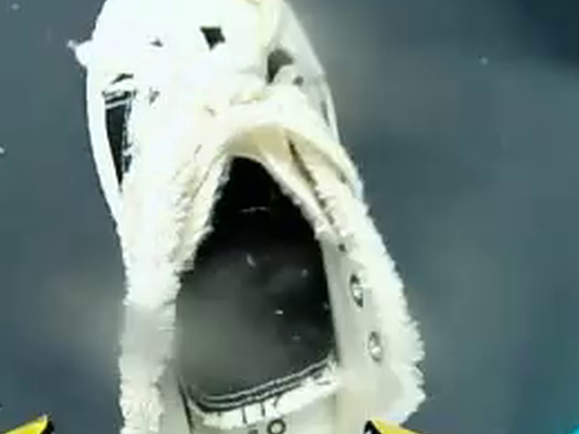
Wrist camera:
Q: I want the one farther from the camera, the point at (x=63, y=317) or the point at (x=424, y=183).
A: The point at (x=424, y=183)
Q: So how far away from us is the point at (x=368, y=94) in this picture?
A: Roughly 23 cm
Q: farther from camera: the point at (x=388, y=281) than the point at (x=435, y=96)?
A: No
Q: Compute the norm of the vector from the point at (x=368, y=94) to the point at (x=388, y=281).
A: Roughly 13 cm
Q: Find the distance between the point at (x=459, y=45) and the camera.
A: Roughly 25 cm
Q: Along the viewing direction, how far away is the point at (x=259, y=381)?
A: Roughly 14 cm
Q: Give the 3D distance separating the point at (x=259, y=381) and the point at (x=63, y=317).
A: Roughly 10 cm
